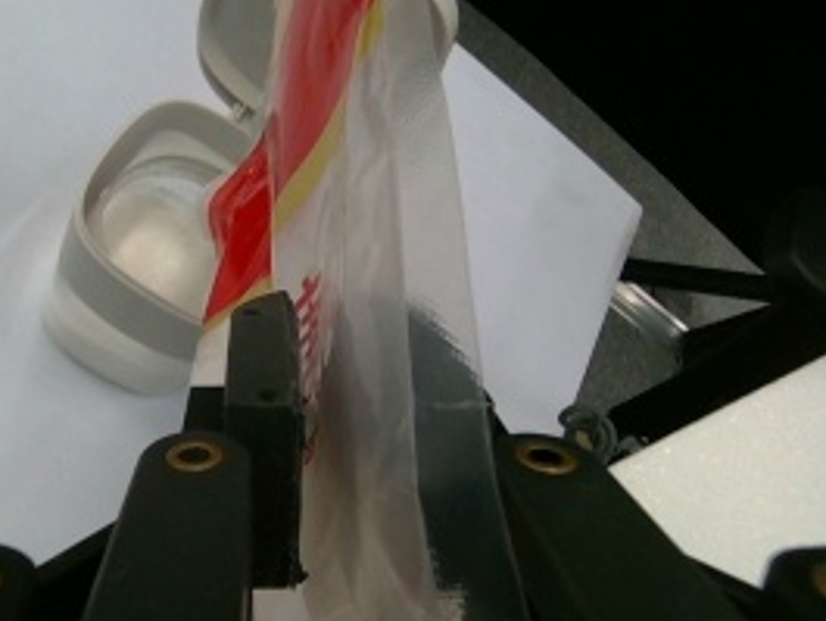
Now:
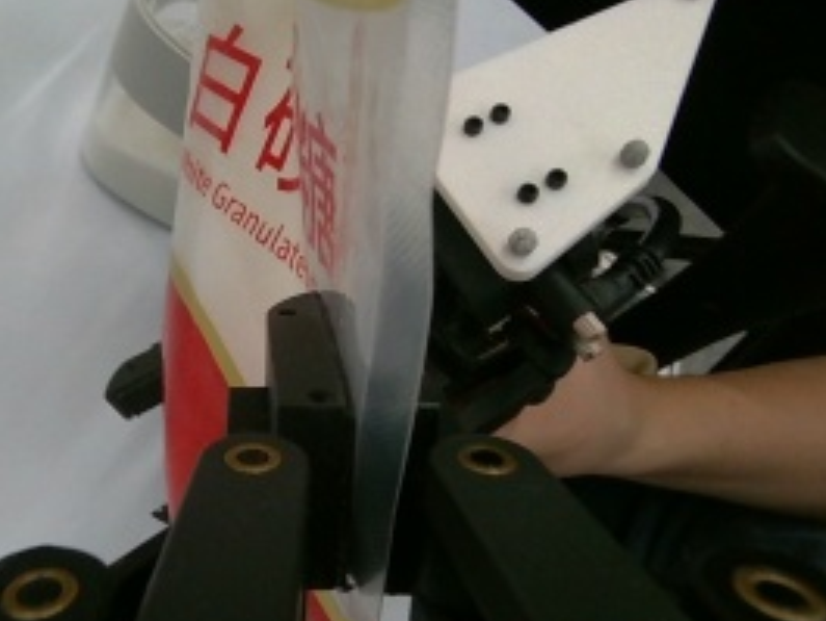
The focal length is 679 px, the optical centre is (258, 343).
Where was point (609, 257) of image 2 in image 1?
hidden
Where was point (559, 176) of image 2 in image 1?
hidden
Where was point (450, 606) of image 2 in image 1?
on the gripper
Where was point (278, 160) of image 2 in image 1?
hidden
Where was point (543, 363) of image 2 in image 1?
out of view
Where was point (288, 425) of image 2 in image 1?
on the gripper
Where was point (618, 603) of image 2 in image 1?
on the gripper
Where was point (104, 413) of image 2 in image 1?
hidden
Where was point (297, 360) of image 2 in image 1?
on the gripper
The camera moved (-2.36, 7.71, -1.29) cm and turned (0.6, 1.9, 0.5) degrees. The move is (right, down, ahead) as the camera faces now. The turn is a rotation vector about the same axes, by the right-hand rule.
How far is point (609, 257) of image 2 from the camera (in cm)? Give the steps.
Same point in image 1: hidden, so can't triangulate
Depth ≈ 15.6 cm
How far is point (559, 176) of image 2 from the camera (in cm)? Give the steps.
Same point in image 1: hidden, so can't triangulate
Depth ≈ 14.3 cm
